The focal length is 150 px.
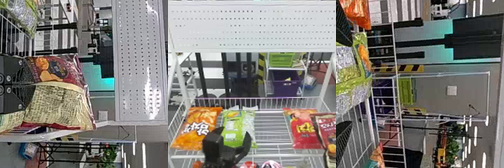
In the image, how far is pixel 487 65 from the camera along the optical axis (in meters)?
1.919

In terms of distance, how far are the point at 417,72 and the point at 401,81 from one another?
0.336 m

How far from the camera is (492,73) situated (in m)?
1.926

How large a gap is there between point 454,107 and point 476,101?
28.9 cm

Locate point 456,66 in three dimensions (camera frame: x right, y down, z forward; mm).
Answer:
(471, -231, 1982)

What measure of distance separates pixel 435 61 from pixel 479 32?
0.926 meters

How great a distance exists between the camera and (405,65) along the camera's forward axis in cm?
212.6

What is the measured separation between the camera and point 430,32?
6.897 ft

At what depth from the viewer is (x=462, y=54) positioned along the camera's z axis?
1.291 metres

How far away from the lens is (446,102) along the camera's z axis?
2.101 metres

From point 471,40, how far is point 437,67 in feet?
2.877

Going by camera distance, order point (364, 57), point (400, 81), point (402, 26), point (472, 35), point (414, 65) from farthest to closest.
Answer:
point (414, 65), point (400, 81), point (402, 26), point (472, 35), point (364, 57)

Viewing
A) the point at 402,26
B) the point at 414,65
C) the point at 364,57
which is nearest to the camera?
the point at 364,57

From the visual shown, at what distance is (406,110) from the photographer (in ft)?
7.314

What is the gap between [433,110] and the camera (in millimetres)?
2162

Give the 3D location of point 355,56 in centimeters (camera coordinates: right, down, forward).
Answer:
(-12.6, -5.4, 28.8)

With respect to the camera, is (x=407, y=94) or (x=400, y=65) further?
(x=400, y=65)

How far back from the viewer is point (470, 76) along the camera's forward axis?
1975 millimetres

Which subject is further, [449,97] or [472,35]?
[449,97]

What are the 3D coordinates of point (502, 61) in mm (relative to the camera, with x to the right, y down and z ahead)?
(179, -49, 336)

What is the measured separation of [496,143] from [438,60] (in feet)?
5.746

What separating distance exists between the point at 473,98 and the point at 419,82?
741mm
